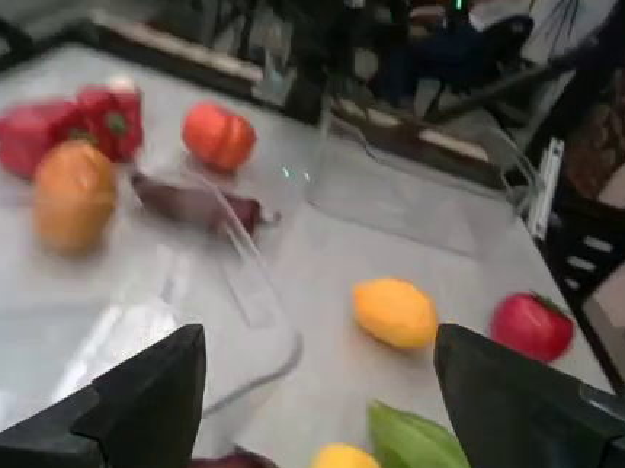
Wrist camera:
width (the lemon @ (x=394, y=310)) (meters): 0.067
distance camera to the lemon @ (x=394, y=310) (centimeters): 39.3
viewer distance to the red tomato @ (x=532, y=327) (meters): 0.414
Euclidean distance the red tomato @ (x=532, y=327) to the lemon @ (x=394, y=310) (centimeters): 13.1
